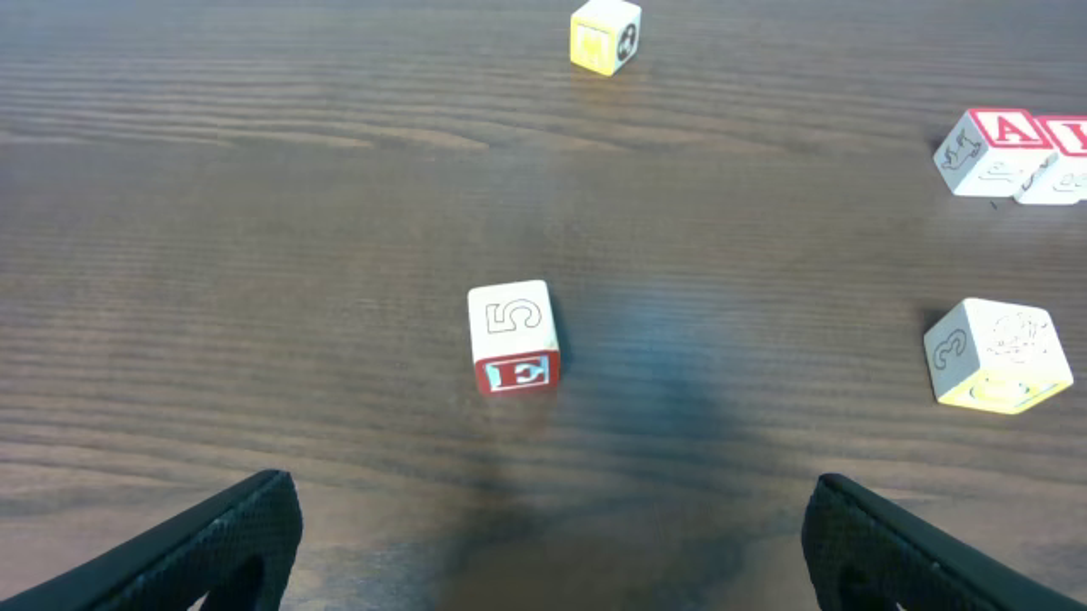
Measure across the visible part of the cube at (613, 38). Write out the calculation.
Physical span ≈ 4.0 cm
Edges: (571, 38), (637, 38)
Span in pixels = 637 - 571 = 66 px
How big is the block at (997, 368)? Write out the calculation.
Physical span ≈ 4.7 cm
Edges: (972, 298), (1014, 413)
Span in pixels = √((1014 - 972)² + (413 - 298)²) = 122 px
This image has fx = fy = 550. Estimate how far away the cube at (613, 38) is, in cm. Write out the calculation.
Distance = focal length · physical span / span in pixels = 550 · 4.0 / 66 = 33.3 cm
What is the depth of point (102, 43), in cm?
34.8
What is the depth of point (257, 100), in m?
0.316
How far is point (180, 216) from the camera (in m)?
0.266
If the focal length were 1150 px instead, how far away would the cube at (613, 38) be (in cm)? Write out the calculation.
Distance = focal length · physical span / span in pixels = 1150 · 4.0 / 66 = 69.7 cm
